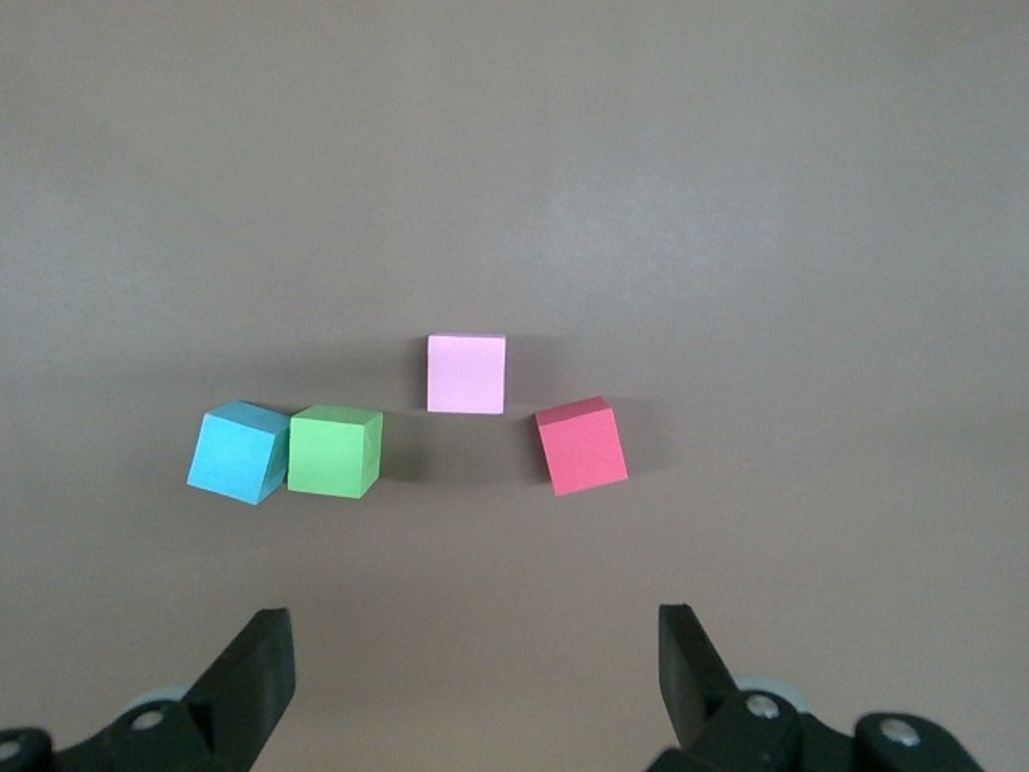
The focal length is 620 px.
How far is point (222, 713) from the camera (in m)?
0.115
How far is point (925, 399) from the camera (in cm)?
54.4
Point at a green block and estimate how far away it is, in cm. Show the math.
Location: (333, 441)
Edge pixels: (290, 447), (380, 454)
Apparent span = √((380 − 290)² + (454 − 447)²) = 90 px
Physical span ≈ 7.2 cm
Depth = focal length × physical span / apparent span = 620 × 7.2 / 90 = 49.6 cm
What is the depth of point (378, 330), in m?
0.536
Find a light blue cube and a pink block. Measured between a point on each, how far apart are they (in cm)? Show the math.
Light blue cube: at (241, 457), depth ≈ 49.2 cm
Pink block: at (581, 438), depth ≈ 49.1 cm
Gap in the image plane ≈ 26.9 cm
Depth gap = 49.2 − 49.1 = 0.1 cm
Straight-line distance = √(gap in the image plane² + depth gap²) = √(26.9² + 0.1²) = 26.9 cm
